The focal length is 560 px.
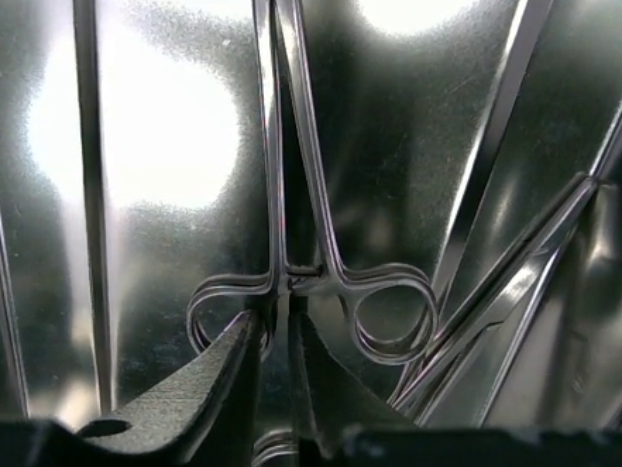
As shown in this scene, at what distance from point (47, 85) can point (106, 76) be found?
0.014 metres

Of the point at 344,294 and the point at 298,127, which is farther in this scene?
the point at 344,294

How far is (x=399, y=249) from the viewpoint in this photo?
141 millimetres

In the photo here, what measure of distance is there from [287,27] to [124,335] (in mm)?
96

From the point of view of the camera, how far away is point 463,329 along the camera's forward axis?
0.501 feet

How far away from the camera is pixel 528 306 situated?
14.8 centimetres

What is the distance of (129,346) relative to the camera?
0.158 m

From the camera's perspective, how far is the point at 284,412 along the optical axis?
17.2 centimetres

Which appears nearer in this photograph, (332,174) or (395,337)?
(332,174)

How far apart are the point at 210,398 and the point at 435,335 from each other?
0.282 ft

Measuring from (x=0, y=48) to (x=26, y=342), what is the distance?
0.275 feet

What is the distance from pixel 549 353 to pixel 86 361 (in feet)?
0.439

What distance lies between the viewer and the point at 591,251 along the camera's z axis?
13.8 cm

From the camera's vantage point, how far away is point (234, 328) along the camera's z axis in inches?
4.96

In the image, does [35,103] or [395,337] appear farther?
[395,337]

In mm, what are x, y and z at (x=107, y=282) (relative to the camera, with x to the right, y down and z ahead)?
(-55, 13, 147)

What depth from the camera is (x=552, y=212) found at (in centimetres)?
13.6

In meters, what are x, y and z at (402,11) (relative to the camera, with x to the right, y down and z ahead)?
(0.018, -0.044, 0.114)

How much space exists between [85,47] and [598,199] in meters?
0.121

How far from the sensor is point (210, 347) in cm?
11.1

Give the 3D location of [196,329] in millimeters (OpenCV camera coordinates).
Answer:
(-32, 27, 154)
